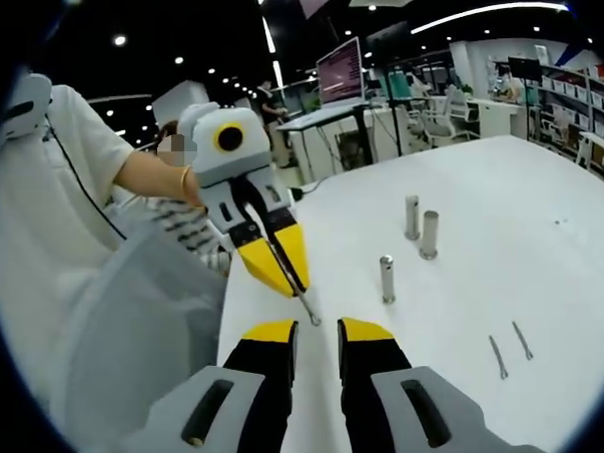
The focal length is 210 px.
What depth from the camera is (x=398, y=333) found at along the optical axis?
0.589ft

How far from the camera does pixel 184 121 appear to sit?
0.160 meters

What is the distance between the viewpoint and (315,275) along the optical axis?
0.290 m

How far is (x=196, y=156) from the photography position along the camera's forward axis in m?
0.161

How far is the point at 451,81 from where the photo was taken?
11.459ft

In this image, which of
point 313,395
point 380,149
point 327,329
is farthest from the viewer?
point 380,149

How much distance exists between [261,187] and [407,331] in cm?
20.0

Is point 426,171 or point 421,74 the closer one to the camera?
point 426,171

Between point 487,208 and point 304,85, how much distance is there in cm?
567.1

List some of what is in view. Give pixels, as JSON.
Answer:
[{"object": "cotter pin", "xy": [305, 303]}]

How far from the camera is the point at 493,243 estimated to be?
0.700 ft

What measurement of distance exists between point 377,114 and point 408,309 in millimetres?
2076

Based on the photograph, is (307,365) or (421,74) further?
(421,74)

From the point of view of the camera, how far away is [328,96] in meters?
0.758

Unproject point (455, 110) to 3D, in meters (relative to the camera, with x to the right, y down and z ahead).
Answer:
(2.496, -1.919, 2.429)

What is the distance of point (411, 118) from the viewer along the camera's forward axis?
7.135 ft

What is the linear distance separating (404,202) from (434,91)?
5834 millimetres

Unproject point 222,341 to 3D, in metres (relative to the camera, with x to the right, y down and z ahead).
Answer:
(-0.103, 0.147, 0.232)
